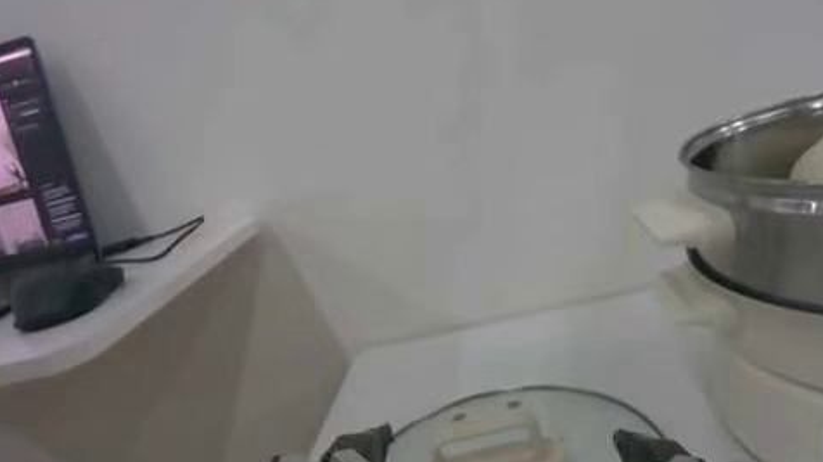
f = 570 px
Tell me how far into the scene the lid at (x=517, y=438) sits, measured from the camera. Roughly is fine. 43 cm
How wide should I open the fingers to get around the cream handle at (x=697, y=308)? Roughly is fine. 3 cm
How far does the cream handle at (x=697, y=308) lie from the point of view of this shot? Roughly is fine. 38 cm
